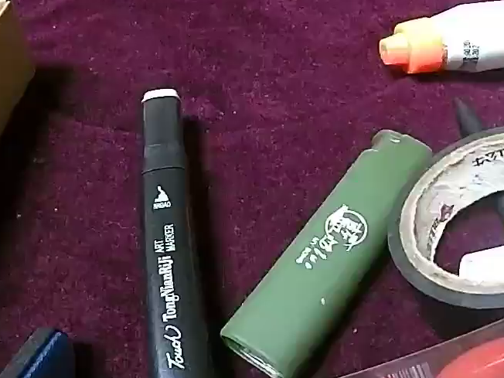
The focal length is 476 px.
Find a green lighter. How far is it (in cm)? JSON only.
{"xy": [326, 262], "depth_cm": 11.4}
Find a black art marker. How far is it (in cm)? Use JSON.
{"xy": [174, 333], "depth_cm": 10.1}
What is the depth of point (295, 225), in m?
0.13
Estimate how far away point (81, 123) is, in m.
0.16
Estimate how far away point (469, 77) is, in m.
0.17
